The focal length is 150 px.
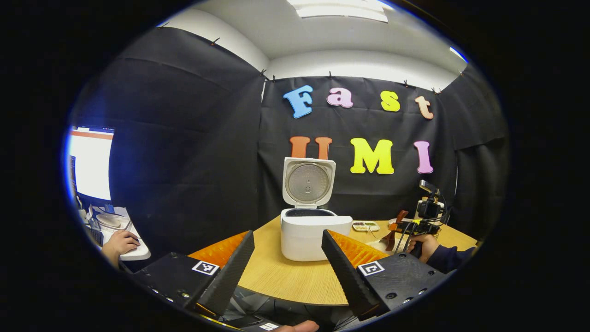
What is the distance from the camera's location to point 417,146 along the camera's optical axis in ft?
2.800

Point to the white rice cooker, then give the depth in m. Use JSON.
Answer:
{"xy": [313, 230], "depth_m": 0.360}

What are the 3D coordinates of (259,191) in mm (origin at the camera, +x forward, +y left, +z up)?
(1132, 274, -219)

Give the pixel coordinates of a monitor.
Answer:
(92, 161)

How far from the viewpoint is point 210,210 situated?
0.761 m

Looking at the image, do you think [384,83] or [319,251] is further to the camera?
[384,83]

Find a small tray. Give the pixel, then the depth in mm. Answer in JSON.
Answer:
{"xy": [365, 225], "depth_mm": 704}

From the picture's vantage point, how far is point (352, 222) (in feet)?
2.560

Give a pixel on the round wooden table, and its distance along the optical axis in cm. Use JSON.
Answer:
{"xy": [286, 276], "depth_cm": 29.1}

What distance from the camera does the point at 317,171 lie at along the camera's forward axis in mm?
626

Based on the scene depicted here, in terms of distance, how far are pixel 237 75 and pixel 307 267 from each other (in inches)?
52.60

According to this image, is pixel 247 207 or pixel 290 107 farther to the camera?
pixel 290 107

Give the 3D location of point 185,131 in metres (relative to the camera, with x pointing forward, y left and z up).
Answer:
(0.607, 0.587, 0.220)

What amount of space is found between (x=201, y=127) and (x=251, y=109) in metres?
0.493

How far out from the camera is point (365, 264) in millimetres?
66

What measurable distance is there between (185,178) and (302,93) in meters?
1.164

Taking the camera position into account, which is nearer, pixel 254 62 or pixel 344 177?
pixel 344 177

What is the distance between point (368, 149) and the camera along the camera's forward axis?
98.3 centimetres

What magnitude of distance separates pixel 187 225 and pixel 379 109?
5.389ft

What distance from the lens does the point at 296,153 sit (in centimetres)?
110.3

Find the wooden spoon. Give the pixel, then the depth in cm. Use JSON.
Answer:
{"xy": [391, 241], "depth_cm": 35.9}

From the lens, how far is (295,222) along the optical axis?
0.365m
